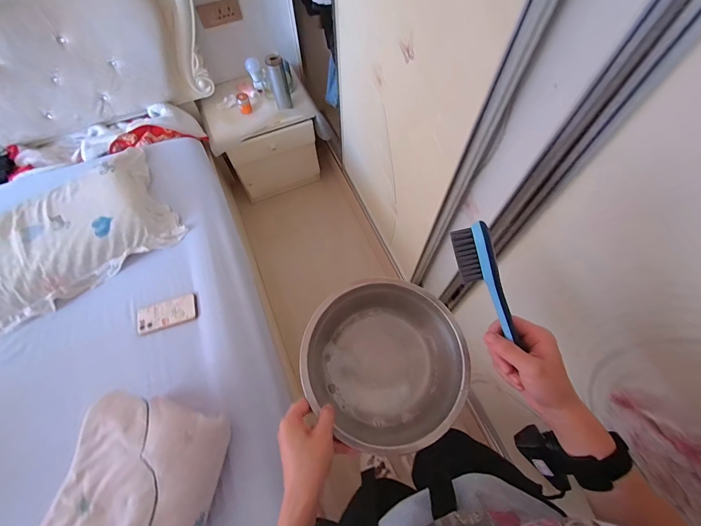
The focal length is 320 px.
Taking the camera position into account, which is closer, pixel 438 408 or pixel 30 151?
pixel 438 408

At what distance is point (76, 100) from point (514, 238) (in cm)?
155.2

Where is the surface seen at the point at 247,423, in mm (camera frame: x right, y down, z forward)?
(-249, 386, 762)

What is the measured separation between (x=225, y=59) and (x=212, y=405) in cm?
137.9

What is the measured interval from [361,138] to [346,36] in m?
0.31

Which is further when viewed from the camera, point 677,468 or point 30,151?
point 30,151

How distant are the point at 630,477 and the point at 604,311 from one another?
0.24 m

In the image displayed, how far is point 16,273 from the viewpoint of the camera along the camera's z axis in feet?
2.90

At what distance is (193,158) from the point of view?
1.11 meters

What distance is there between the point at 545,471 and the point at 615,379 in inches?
9.51

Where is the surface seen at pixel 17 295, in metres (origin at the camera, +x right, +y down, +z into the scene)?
(-0.938, 0.092, 0.887)

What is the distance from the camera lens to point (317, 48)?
1.48m

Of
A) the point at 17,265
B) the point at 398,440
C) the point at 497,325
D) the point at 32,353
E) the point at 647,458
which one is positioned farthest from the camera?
the point at 32,353

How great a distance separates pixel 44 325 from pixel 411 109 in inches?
48.22

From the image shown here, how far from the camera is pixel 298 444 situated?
352 mm

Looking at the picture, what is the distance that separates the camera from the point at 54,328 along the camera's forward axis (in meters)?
0.95

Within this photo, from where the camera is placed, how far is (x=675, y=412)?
43.6 centimetres

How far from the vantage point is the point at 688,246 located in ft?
1.16

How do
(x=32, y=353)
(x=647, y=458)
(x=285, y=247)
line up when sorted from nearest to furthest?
(x=647, y=458)
(x=32, y=353)
(x=285, y=247)

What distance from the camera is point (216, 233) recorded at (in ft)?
3.28

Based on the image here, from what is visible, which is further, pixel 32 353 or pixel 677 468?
pixel 32 353

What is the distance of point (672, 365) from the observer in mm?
418

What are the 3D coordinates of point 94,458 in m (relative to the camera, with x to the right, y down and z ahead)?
(-0.506, 0.386, 0.623)
